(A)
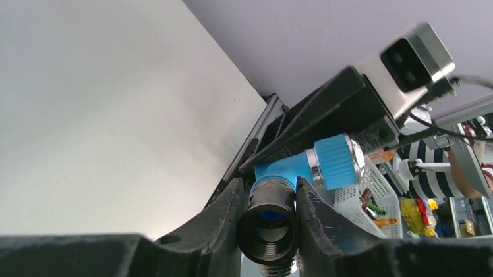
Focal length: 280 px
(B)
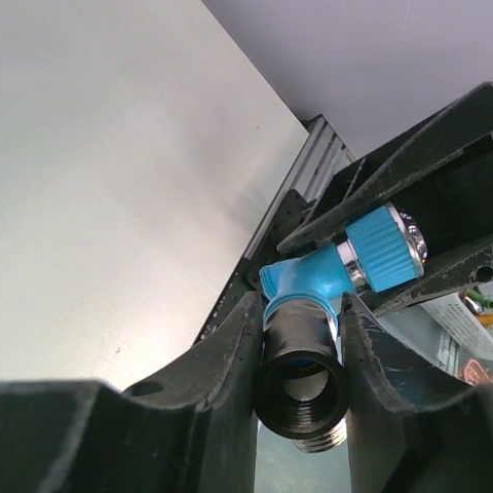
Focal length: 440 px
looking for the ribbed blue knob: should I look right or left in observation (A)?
right
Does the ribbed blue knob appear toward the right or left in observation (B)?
right
